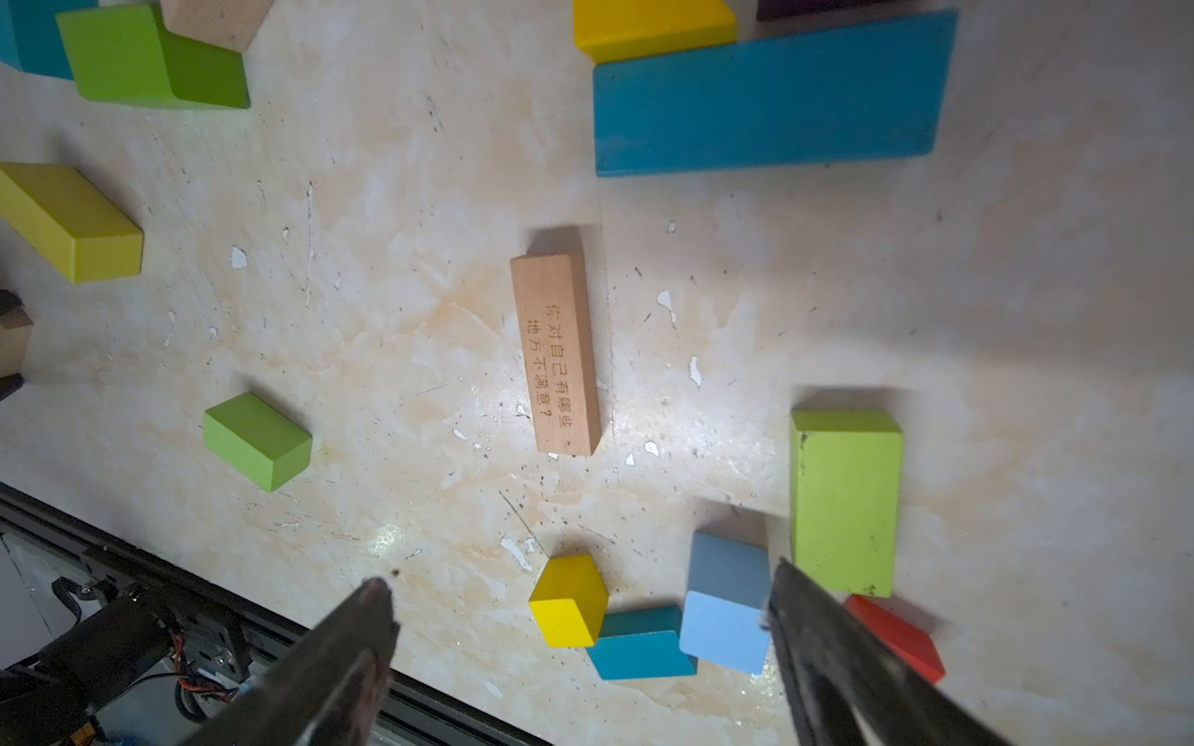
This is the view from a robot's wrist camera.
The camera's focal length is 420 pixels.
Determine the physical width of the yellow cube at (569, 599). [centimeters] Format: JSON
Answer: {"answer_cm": 4}
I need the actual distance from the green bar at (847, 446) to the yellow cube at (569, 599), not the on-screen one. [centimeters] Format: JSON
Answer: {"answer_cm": 12}
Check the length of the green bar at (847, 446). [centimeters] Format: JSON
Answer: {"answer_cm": 6}
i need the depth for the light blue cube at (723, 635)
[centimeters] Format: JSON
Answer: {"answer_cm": 15}
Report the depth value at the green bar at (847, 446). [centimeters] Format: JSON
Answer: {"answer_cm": 14}
